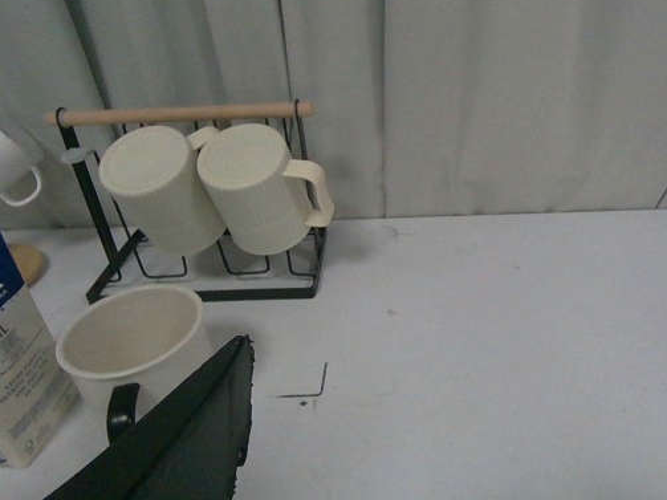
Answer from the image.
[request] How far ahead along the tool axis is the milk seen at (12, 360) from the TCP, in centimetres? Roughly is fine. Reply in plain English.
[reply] Measured along the approach axis, the fingertips are short of the milk seen at (12, 360) by 18cm.
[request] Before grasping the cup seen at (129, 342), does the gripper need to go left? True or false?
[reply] True.
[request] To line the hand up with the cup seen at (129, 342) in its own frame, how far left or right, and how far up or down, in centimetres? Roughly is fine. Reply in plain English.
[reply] To center the cup seen at (129, 342) on the tool axis, the gripper moves 22cm left and 22cm down.
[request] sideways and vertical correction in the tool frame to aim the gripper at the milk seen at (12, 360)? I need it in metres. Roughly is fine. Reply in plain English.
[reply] The sideways and vertical offset from the gripper's axis to the milk seen at (12, 360) is 0.27m left and 0.19m down.
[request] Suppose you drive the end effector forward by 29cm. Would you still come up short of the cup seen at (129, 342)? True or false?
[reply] False.
